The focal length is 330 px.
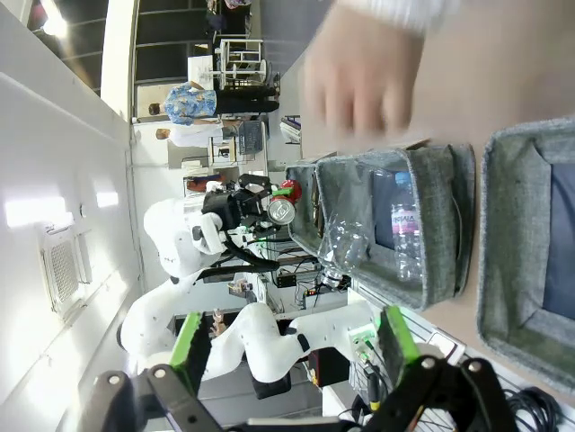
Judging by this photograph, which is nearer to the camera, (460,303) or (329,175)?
(460,303)

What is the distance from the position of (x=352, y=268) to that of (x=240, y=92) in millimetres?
3962

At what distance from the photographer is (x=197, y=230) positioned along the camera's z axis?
633 millimetres

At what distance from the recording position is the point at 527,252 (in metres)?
0.292

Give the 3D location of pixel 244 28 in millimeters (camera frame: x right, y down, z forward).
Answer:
(-683, -3097, 4532)

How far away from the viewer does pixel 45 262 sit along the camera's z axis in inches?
84.08

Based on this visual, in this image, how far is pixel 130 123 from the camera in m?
4.924

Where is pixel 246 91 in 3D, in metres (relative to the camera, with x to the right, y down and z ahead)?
(-0.545, -1.741, 4.070)

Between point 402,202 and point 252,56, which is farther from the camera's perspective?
point 252,56

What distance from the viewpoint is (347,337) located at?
91.5 centimetres

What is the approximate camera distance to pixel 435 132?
1.449 feet

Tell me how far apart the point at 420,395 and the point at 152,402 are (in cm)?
8.6

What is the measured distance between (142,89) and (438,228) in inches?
226.17

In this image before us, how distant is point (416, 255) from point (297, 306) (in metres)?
2.018

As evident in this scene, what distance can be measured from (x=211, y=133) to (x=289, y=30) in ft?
5.734

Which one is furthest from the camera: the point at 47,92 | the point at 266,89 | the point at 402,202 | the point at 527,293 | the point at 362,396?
the point at 266,89

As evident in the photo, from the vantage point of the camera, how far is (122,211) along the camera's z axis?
4627 millimetres

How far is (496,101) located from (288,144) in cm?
319.5

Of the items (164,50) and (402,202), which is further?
(164,50)

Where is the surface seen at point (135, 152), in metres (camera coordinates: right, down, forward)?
(-2.599, -1.186, 5.042)

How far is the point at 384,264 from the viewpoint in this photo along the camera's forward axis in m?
0.603

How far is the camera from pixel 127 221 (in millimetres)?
4808

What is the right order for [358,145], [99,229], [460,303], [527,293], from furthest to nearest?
[99,229], [358,145], [460,303], [527,293]
